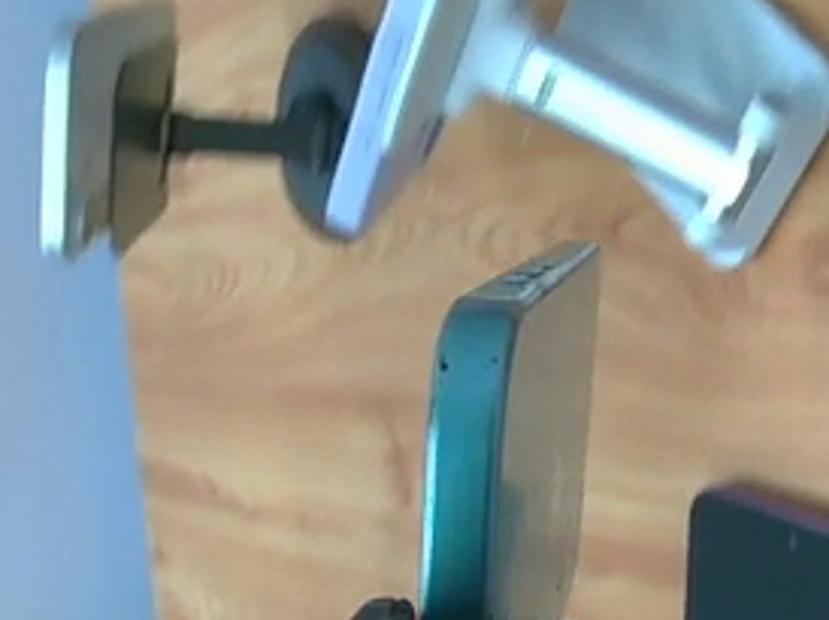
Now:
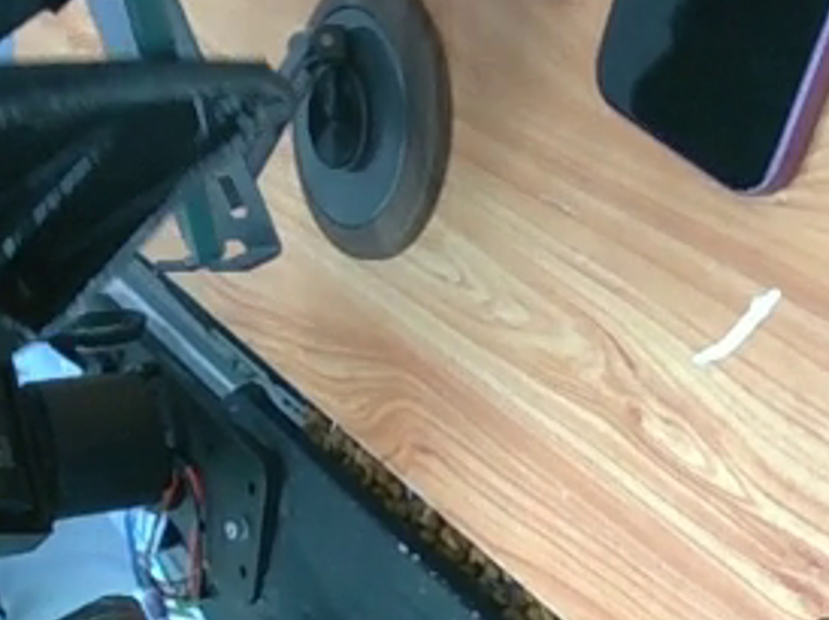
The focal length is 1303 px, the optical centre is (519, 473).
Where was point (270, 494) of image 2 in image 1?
out of view
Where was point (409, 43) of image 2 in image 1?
out of view
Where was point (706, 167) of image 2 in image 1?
out of view
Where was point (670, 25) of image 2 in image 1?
out of view
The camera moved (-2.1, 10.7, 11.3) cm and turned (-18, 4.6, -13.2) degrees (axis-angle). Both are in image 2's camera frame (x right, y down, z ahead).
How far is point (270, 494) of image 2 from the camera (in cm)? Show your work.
Same point in image 1: out of view, so can't triangulate
Depth ~ 53.1 cm
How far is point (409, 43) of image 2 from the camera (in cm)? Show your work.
Same point in image 1: out of view, so can't triangulate
Depth ~ 40.7 cm
